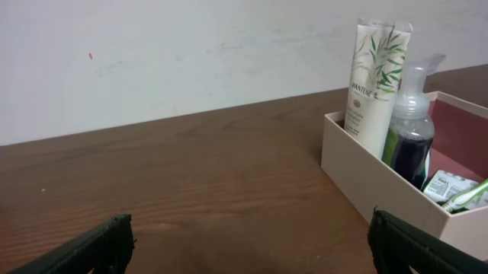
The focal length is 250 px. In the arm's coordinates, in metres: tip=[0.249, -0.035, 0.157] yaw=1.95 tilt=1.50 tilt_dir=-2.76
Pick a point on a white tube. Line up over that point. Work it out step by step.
White tube: pixel (382, 37)
Going straight down, the gripper lands: below the image
Error right in the image ≈ 0.135 m
Error up in the image ≈ 0.191 m
Image right, in the arm's axes = (cos(yaw), sin(yaw)) = (cos(1.95), sin(1.95)) = (-0.370, 0.929)
Image up, in the arm's axes = (-sin(yaw), cos(yaw)) = (-0.929, -0.370)
Move = error right · image right + error up · image up = 0.135 · (-0.370, 0.929) + 0.191 · (-0.929, -0.370) = (-0.227, 0.055) m
Goal = tip + move = (0.249, -0.035) + (-0.227, 0.055) = (0.022, 0.020) m
Length of the move = √((-0.227)² + 0.055²) = 0.234 m
Lined up already (within 0.02 m)? 0.234 ≥ 0.02, so no
